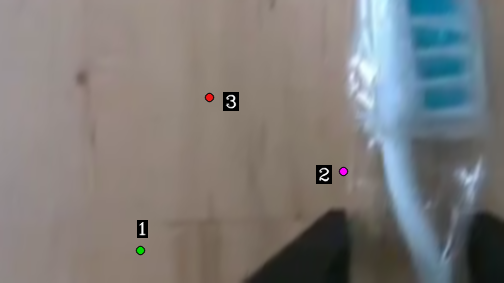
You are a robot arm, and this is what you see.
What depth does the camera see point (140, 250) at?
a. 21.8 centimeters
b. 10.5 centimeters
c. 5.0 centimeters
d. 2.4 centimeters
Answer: b
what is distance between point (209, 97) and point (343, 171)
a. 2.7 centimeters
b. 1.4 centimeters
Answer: a
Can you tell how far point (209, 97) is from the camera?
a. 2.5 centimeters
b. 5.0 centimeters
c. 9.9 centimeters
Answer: c
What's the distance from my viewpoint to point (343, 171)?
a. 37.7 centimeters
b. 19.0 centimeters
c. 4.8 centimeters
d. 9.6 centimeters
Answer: d
